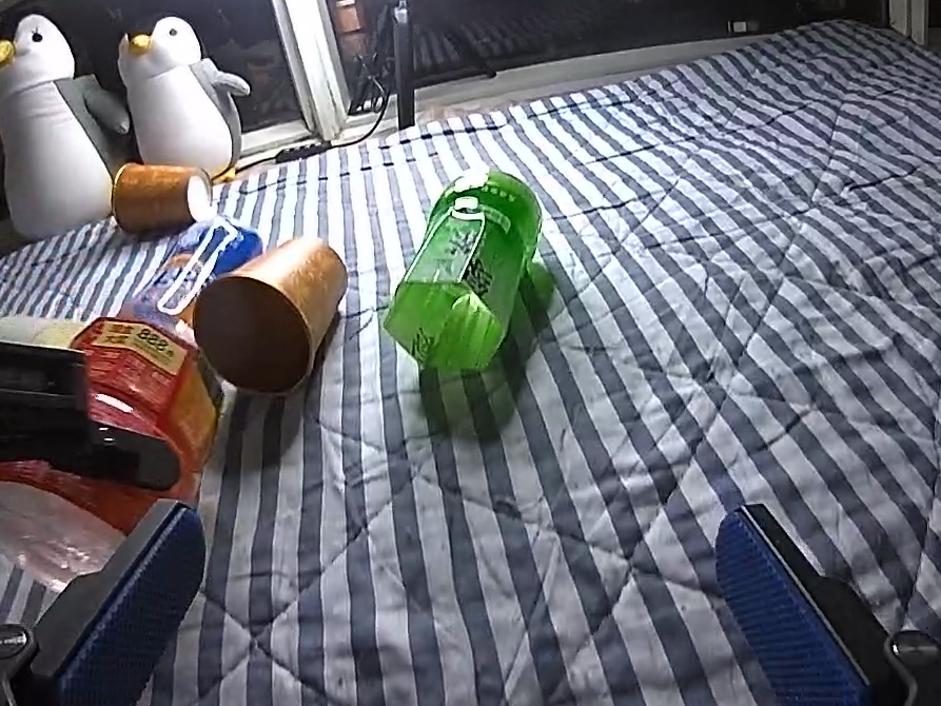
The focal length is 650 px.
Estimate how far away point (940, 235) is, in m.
0.340
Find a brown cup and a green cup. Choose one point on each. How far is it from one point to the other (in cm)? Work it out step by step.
Brown cup: at (269, 319), depth ≈ 33.2 cm
Green cup: at (466, 278), depth ≈ 31.0 cm
Difference across the image ≈ 10.5 cm
Depth difference = 33.2 - 31.0 = 2.2 cm
Straight-line distance = √(difference across the image² + depth difference²) = √(10.5² + 2.2²) = 10.7 cm
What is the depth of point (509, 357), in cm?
34.0
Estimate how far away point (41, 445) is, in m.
0.159
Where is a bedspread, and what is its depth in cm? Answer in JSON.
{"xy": [770, 278], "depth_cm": 34.9}
